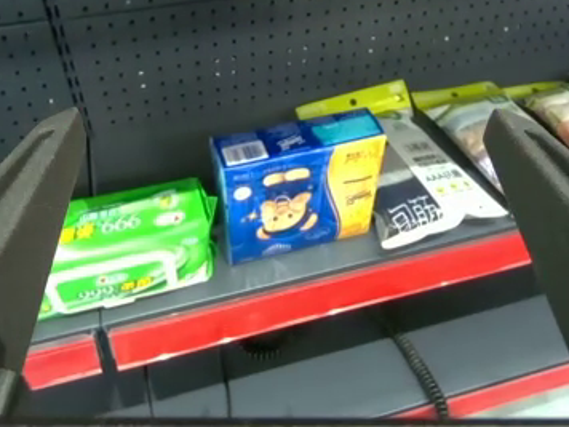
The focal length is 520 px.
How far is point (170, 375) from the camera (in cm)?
84.8
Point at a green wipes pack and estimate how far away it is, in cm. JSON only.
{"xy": [133, 253], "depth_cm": 46.0}
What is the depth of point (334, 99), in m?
0.70
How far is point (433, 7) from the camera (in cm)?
66.2
